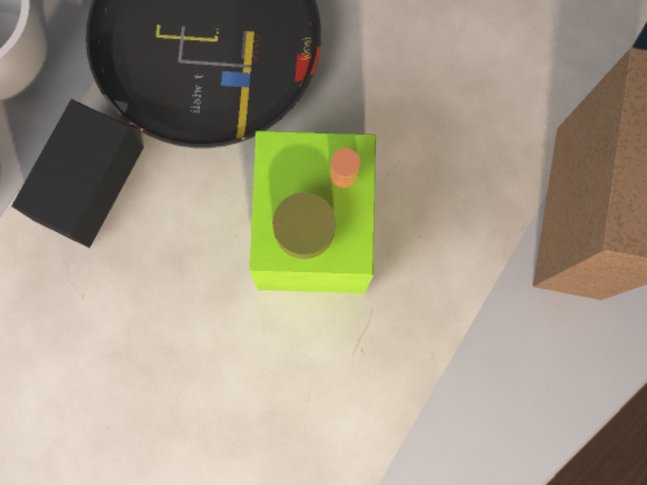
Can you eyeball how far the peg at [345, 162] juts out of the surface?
2.2 cm
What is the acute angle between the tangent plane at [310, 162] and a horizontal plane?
0 deg
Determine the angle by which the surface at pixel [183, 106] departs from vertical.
90 deg
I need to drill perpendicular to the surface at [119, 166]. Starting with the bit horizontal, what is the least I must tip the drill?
0 deg
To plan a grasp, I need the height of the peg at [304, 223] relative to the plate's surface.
1.4 cm
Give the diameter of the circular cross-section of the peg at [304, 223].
2.9 cm
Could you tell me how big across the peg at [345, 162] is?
1.3 cm
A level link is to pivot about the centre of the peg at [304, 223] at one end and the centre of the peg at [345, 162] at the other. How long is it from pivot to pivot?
3.3 cm
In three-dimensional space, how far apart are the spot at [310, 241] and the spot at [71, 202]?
13.5 cm
